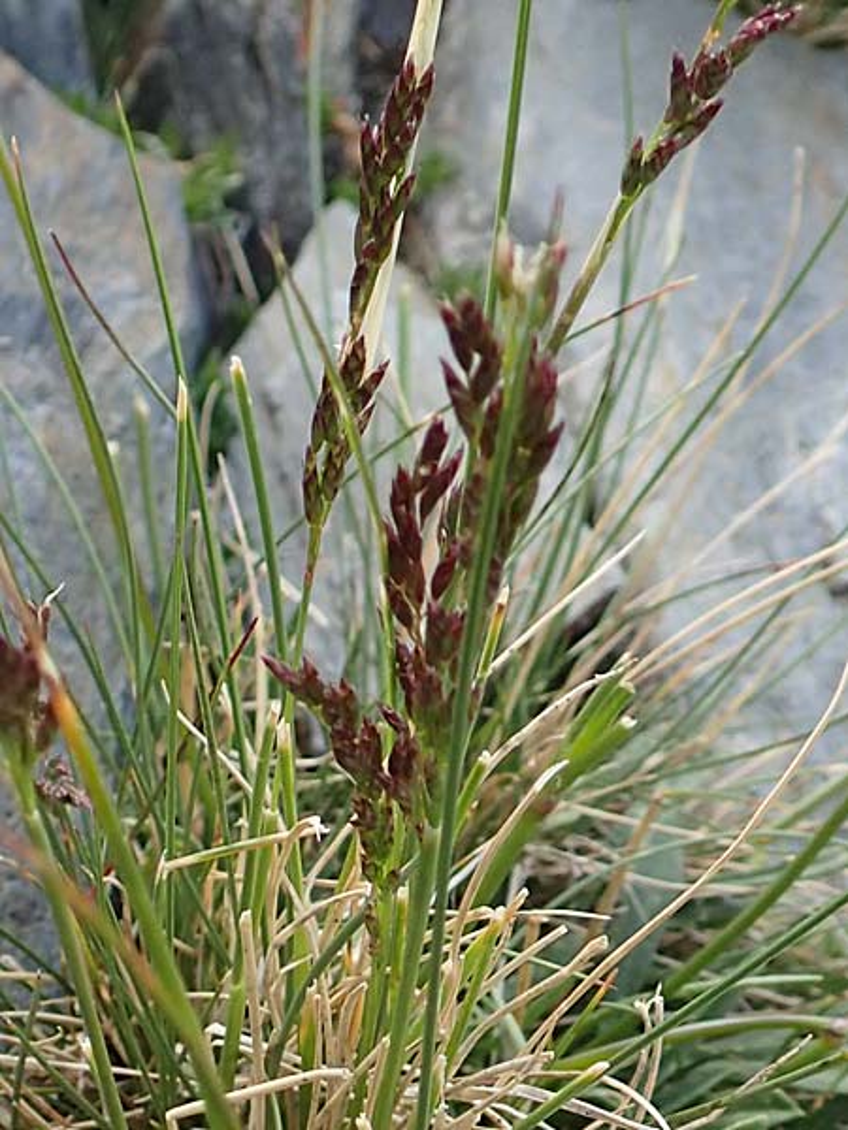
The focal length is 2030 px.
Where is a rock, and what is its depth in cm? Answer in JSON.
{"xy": [296, 417], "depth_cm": 32.5}
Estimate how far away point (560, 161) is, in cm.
37.2
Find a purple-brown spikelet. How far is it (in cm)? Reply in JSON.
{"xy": [366, 270], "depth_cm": 16.6}
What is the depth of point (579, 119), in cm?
37.9
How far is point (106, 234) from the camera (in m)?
0.304
